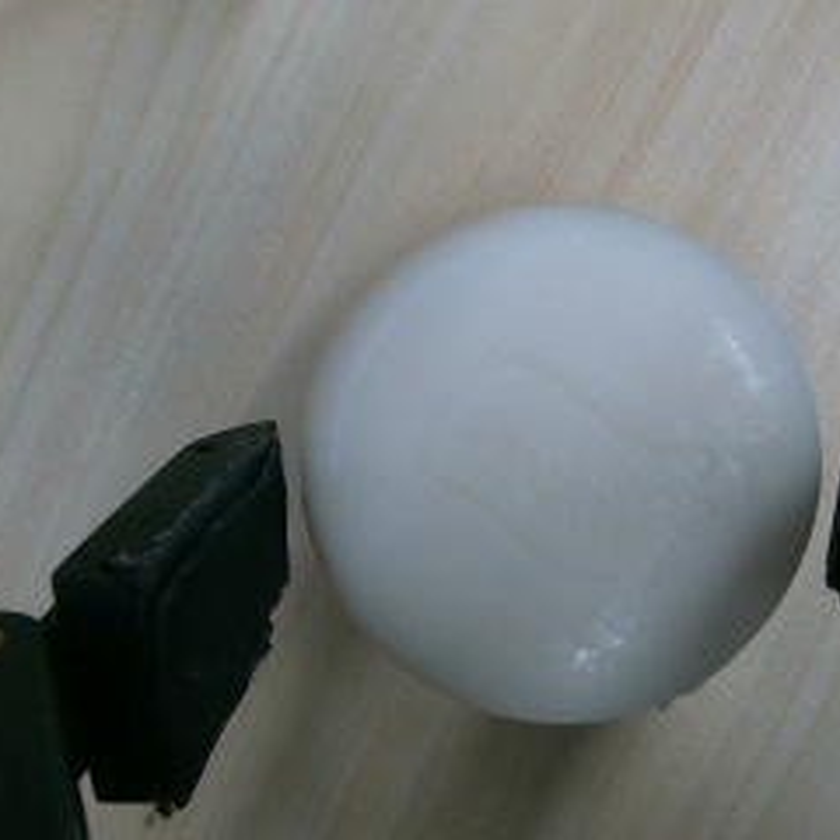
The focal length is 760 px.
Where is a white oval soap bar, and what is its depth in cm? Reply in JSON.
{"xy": [561, 442], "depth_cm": 9.0}
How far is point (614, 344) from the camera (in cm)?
9.0
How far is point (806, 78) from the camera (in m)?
0.122
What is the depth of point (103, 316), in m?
0.120
